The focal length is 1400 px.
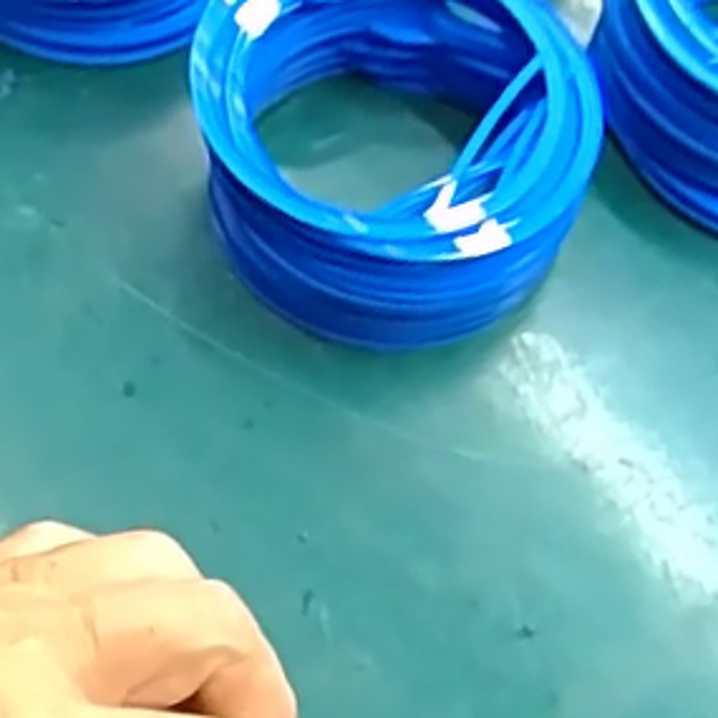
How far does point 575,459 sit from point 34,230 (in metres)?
0.153

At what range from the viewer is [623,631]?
0.334 meters

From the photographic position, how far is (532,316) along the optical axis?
1.231ft

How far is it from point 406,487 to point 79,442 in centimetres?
8.2

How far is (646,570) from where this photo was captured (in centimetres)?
34.2

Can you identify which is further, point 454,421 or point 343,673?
point 454,421

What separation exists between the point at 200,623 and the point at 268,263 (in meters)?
0.114

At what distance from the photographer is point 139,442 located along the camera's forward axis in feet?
1.139

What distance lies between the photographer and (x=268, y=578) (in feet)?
1.094

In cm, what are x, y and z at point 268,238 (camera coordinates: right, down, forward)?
(-2.3, -3.0, 35.3)

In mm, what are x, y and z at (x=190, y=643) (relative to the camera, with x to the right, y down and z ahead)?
(-33, 56, 270)

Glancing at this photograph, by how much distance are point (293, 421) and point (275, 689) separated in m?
0.089

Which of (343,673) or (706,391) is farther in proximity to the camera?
(706,391)

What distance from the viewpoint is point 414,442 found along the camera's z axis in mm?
356

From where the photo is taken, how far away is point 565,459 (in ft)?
1.165

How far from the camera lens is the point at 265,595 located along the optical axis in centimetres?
33.1

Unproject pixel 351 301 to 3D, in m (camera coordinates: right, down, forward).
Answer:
(-0.002, -0.014, 0.355)

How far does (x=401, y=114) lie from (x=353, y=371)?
84 millimetres

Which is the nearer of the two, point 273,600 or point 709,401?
point 273,600

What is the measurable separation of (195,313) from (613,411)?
11.1 centimetres

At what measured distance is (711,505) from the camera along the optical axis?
35.4 cm
